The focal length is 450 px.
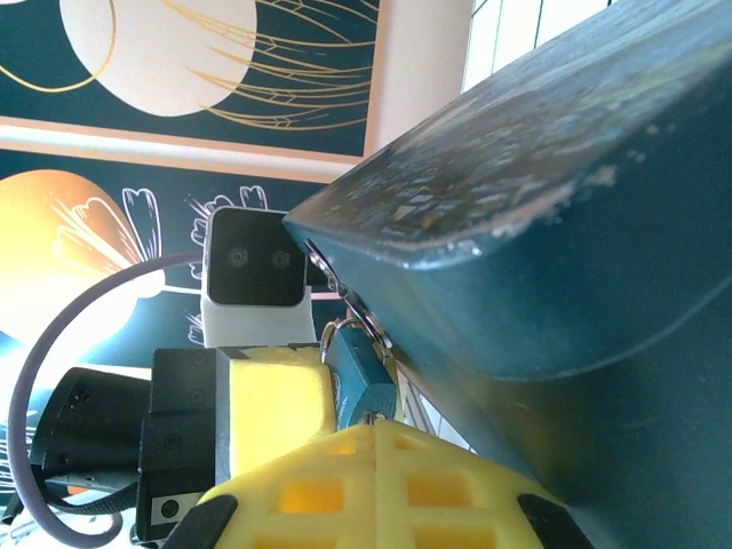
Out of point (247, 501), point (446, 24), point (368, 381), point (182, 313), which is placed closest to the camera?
point (247, 501)

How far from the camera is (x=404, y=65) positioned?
616mm

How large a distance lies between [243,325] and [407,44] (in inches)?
21.59

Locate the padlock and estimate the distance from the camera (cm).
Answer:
[364,383], 10.2 cm

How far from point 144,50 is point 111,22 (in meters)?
0.051

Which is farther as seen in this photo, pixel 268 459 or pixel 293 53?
pixel 293 53

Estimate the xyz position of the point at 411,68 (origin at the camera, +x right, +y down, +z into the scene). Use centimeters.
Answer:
(6.2, -28.9, 61.6)

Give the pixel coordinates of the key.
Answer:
[368,420]

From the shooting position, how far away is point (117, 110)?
0.609m

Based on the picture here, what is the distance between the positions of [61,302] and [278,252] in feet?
2.036

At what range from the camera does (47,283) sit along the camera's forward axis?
650mm

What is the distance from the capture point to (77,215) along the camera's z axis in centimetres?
63.4

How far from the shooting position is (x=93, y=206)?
633 millimetres

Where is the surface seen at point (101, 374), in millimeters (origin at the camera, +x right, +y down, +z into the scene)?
(-139, 50, 236)

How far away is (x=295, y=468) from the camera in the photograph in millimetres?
72

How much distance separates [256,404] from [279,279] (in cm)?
8.3

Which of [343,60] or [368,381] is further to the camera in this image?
[343,60]

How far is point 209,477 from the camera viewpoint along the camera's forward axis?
16.8 centimetres

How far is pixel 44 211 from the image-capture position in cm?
62.9
